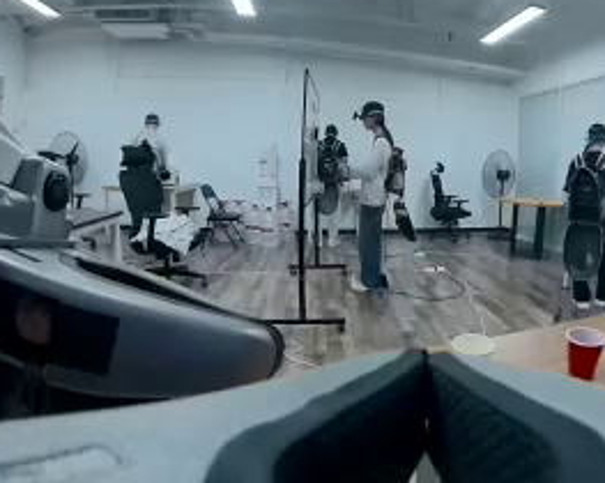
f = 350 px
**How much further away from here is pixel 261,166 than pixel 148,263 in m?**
1.45m, approximately.

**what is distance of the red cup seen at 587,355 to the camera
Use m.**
The camera is 0.48m from the red cup seen at 587,355.

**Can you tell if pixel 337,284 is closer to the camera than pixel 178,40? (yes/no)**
Yes

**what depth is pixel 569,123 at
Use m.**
3.48m, roughly.

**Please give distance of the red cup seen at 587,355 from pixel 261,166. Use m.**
It's about 4.94m.

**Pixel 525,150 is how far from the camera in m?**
4.54m, roughly.

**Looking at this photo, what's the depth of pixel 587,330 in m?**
Estimated at 0.51m.

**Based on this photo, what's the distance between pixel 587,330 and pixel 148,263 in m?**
Around 3.78m.

